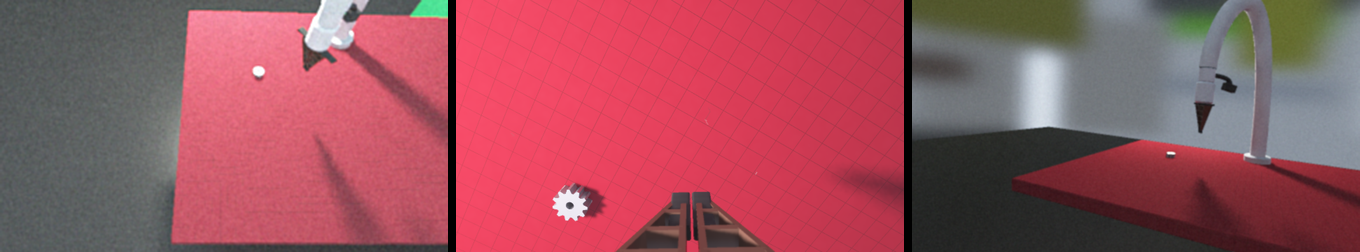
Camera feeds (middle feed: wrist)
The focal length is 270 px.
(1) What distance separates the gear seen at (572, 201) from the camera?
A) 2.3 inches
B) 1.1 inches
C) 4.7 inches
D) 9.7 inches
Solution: D) 9.7 inches
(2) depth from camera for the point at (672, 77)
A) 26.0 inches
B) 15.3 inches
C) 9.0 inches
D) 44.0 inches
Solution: C) 9.0 inches
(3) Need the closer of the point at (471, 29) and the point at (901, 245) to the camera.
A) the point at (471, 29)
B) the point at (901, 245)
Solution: A) the point at (471, 29)
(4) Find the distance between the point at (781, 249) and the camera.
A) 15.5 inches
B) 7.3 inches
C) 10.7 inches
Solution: C) 10.7 inches
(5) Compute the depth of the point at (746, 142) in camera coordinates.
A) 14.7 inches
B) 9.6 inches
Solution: B) 9.6 inches
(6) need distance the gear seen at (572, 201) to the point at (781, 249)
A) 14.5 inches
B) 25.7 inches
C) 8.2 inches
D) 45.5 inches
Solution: C) 8.2 inches
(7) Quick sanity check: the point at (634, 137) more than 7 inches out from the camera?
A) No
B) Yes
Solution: B) Yes
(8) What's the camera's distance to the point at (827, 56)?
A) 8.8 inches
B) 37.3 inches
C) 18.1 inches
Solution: A) 8.8 inches
